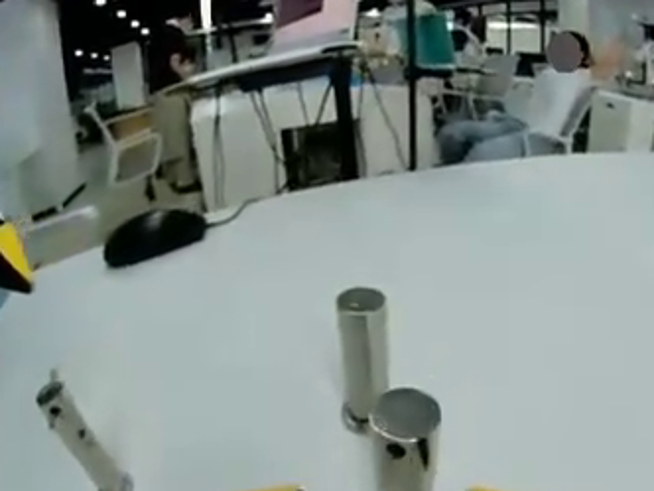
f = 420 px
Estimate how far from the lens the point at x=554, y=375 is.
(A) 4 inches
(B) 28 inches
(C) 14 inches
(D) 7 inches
D
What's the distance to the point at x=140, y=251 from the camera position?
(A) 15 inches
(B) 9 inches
A
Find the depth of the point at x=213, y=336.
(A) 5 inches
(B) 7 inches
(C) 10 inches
C
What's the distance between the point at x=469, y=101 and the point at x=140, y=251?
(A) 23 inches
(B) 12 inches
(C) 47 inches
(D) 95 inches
D
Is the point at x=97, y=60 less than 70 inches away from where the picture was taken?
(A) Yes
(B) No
B
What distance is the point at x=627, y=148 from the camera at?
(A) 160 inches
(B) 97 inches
B
